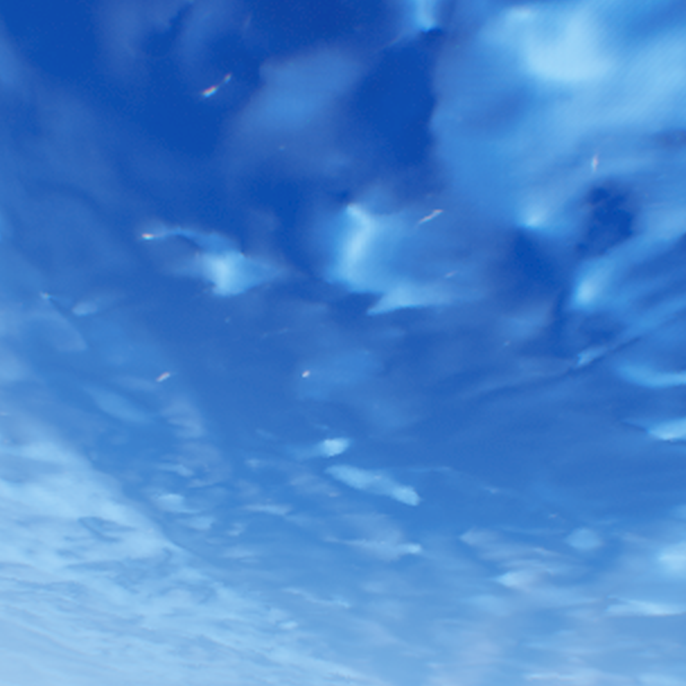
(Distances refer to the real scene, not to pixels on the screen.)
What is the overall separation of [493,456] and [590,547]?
403 centimetres

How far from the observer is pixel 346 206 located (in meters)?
9.94

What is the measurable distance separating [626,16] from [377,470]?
9.21m

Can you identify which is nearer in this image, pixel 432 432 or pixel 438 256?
pixel 438 256

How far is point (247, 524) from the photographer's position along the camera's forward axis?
18.0 m

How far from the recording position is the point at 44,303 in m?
12.5

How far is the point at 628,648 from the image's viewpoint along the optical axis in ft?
65.1

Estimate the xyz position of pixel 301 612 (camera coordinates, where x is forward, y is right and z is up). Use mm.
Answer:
(22503, -1389, -8932)

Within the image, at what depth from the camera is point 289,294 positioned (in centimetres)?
1134

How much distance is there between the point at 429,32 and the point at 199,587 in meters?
18.9

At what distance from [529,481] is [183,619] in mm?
16771

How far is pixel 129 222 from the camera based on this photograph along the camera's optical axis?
1076 centimetres

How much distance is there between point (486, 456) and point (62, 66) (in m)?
9.33

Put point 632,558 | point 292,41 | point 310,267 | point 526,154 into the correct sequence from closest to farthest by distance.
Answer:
point 292,41 → point 526,154 → point 310,267 → point 632,558

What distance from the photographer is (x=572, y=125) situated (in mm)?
8663

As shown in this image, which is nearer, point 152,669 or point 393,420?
point 393,420

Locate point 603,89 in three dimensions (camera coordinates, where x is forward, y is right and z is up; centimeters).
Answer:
(833, 262, 247)

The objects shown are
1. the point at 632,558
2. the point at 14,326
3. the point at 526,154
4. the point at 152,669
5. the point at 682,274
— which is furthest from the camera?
the point at 152,669

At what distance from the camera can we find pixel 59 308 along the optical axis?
1252 cm

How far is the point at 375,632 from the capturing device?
2273 centimetres

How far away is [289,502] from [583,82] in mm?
11053

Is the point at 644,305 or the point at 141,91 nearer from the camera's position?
the point at 141,91

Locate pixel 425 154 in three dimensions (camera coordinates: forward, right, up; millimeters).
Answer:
(9201, 918, 2085)
